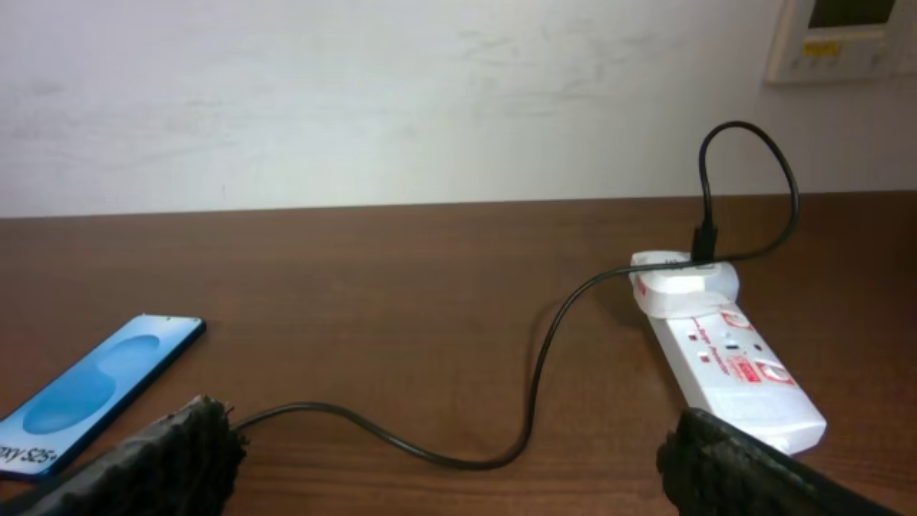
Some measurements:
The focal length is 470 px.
Prompt: Check: the phone at pixel 65,416 lies to the left of the end effector?
Response: Yep.

Prompt: Determine the axial distance between the fingertips and the phone at pixel 65,416. A rough figure will do.
Response: 7 inches.

